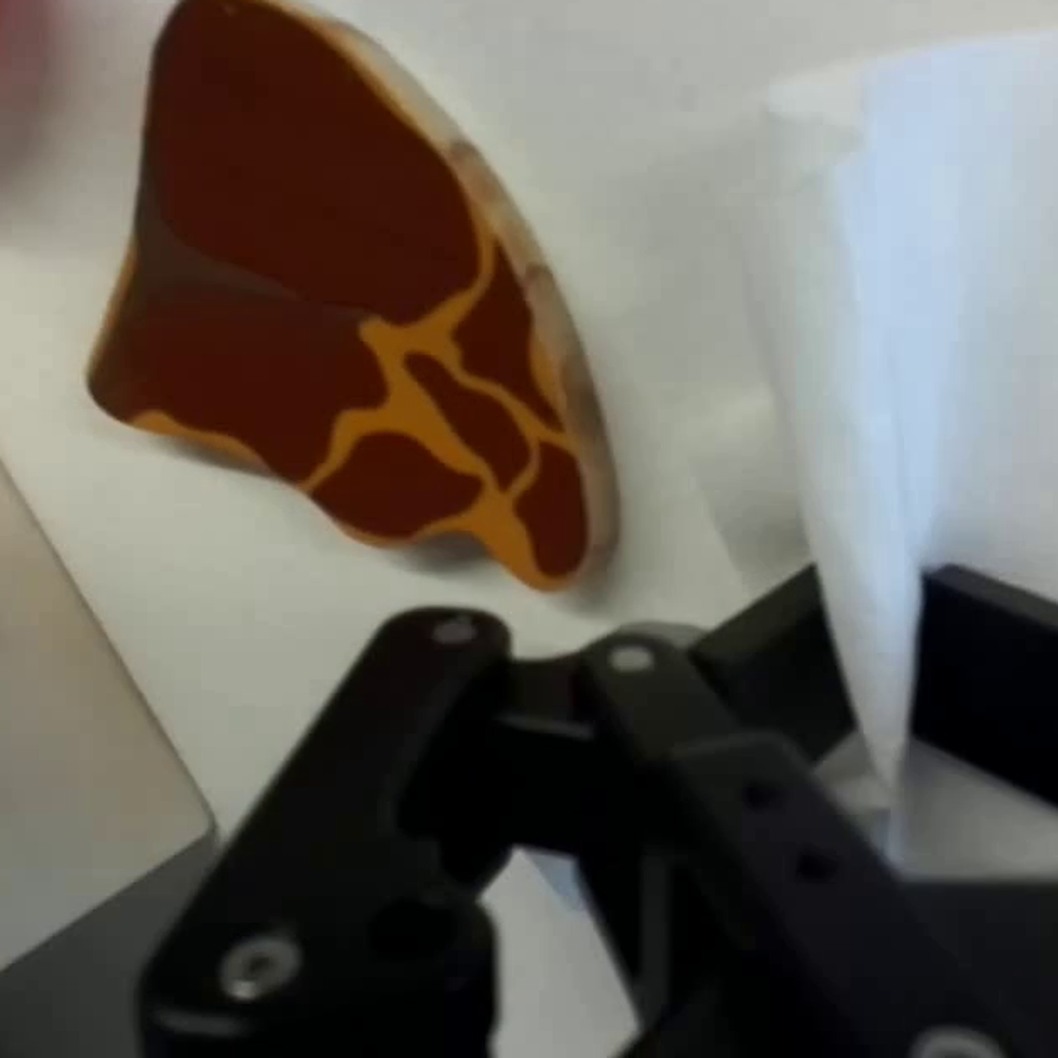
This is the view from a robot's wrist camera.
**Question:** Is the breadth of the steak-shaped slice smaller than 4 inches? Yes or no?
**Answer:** yes

